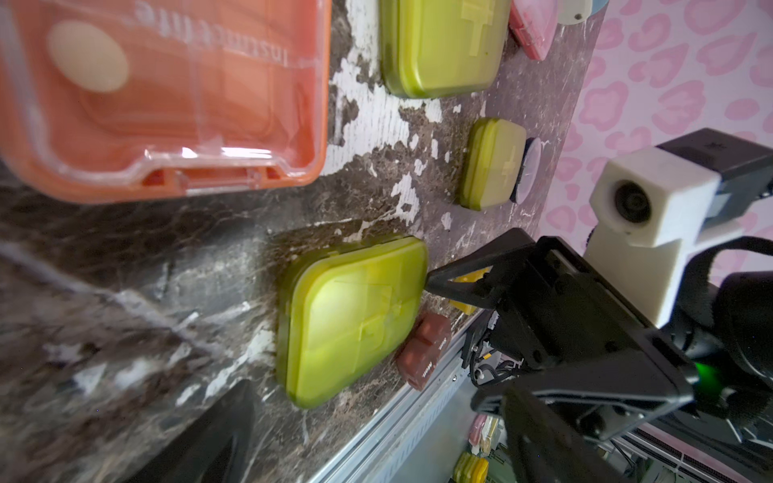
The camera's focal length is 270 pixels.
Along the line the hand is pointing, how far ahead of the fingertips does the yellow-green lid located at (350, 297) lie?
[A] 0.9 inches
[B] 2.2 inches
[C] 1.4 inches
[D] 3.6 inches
C
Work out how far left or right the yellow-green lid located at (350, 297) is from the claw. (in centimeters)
1.2 centimeters left
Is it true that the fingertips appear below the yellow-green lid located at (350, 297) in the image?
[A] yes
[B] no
A
